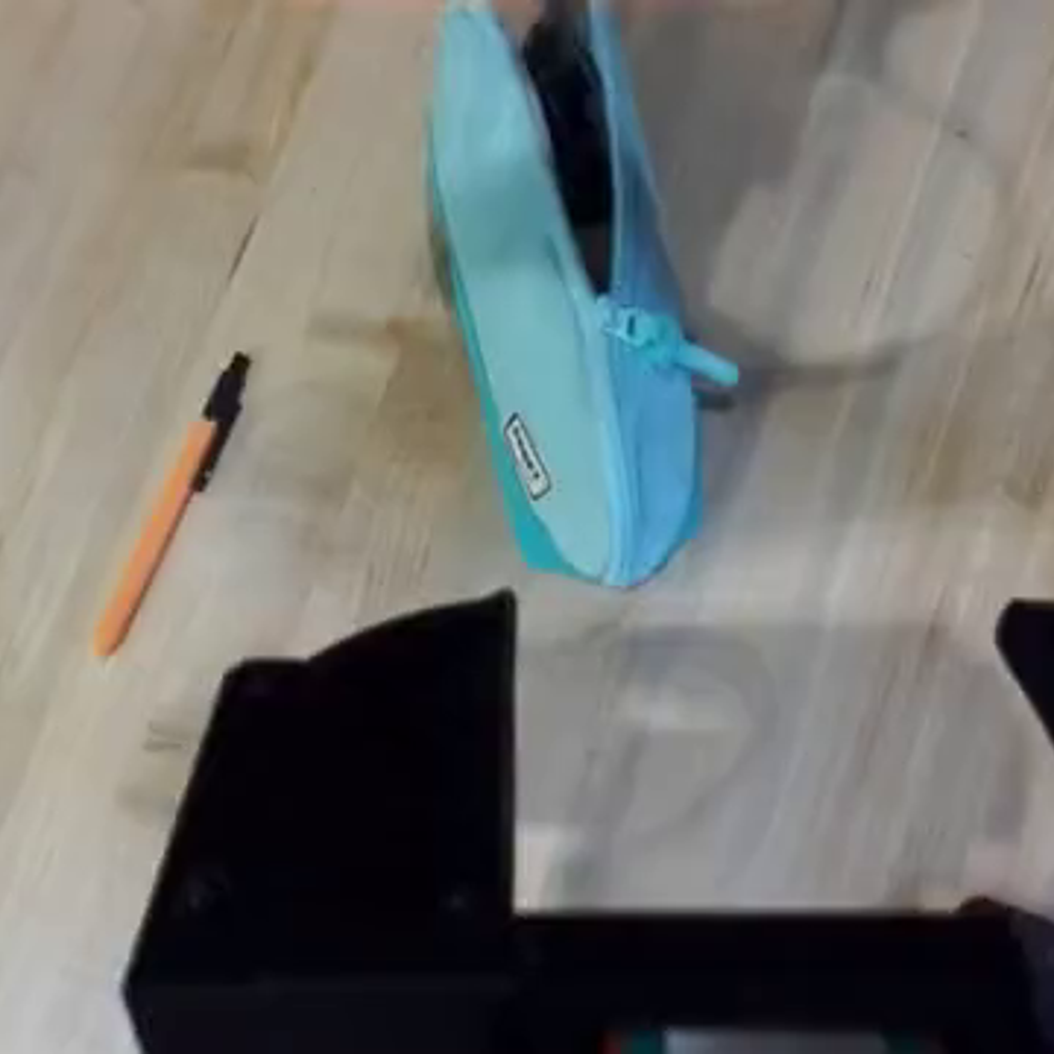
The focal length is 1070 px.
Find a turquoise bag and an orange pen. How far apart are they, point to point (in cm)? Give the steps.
Turquoise bag: at (557, 352), depth ≈ 38.2 cm
Orange pen: at (168, 507), depth ≈ 47.0 cm
Difference in the image plane ≈ 17.7 cm
Depth difference = 47.0 − 38.2 = 8.8 cm
Total distance = √(difference in the image plane² + depth difference²) = √(17.7² + 8.8²) = 19.8 cm
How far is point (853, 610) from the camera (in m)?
0.427
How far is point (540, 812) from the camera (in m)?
0.430
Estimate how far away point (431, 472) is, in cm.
46.2
